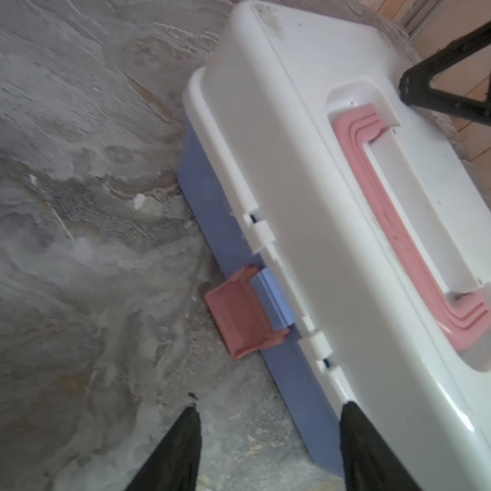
Horizontal and vertical move so the jaws point at the ridged pink carry handle at x=397, y=225?
1) 64 mm right / 40 mm down 2) 64 mm left / 40 mm up 3) 64 mm left / 40 mm down 4) 64 mm right / 40 mm up

4) 64 mm right / 40 mm up

how far is the small pink latch at x=245, y=322 off the gripper centerline, left or right (millimetres)?

14 mm left.

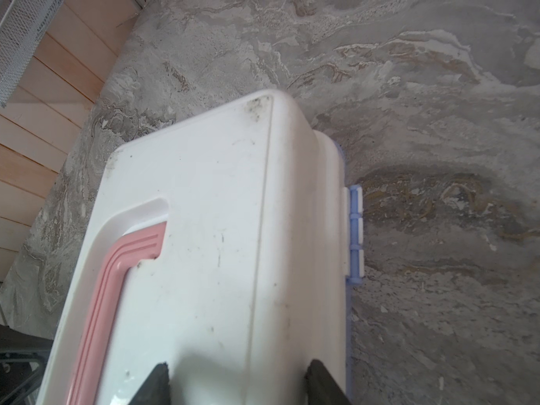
Horizontal and vertical move so the jaws point at the hinge at x=355, y=231?
1) 65 mm right / 27 mm up 2) 65 mm right / 27 mm down 3) 65 mm left / 27 mm up 4) 65 mm left / 27 mm down

1) 65 mm right / 27 mm up

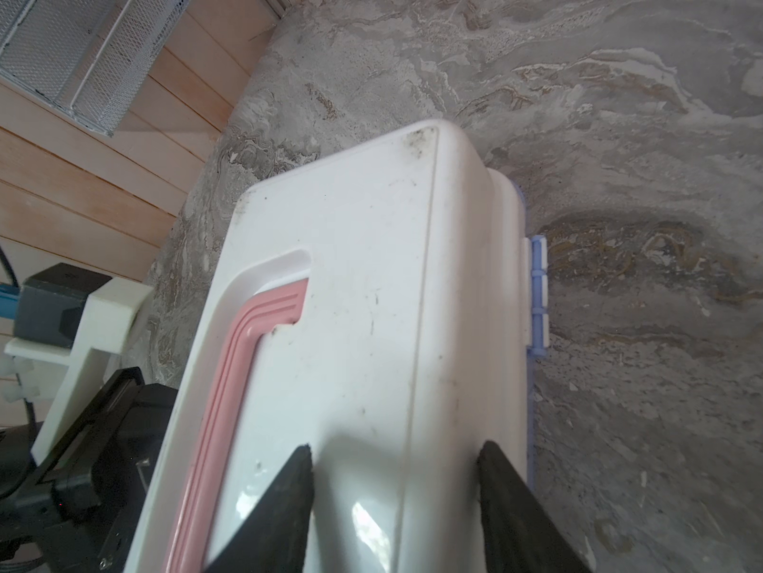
Horizontal and vertical move so the jaws point at the lid at x=373, y=249?
1) 4 mm left / 48 mm down 2) 4 mm left / 48 mm up

2) 4 mm left / 48 mm up

